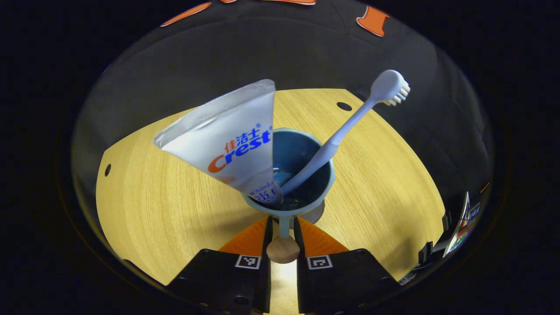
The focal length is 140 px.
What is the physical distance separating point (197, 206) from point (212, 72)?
32.1 centimetres

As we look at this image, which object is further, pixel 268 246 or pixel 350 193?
pixel 350 193

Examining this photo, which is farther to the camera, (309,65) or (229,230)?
(309,65)

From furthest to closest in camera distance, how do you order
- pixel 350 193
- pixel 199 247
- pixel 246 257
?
1. pixel 350 193
2. pixel 199 247
3. pixel 246 257

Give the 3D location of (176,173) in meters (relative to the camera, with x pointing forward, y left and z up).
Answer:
(0.212, 0.199, -0.027)

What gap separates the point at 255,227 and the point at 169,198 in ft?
0.619

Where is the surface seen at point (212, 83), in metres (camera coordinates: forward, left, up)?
(0.261, 0.164, 0.213)

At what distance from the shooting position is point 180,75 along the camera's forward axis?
19.9 cm

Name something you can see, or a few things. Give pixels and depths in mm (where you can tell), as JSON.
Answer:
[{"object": "coaster", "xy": [315, 213], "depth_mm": 193}, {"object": "toothpaste", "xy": [227, 139]}, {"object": "toothbrush", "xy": [350, 122]}, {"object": "wooden tabletop", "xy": [152, 188]}, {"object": "blue cup", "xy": [319, 192]}]

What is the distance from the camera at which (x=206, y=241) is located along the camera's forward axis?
0.157 m

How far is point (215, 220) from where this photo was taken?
18.1 centimetres

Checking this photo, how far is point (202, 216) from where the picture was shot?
0.179 metres

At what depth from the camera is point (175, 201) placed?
0.602 feet

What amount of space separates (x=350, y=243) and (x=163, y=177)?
0.364 m

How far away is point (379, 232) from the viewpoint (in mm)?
176

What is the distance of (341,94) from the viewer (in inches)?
16.46

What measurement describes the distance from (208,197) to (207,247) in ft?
0.311

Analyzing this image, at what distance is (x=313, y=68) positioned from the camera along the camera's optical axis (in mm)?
313
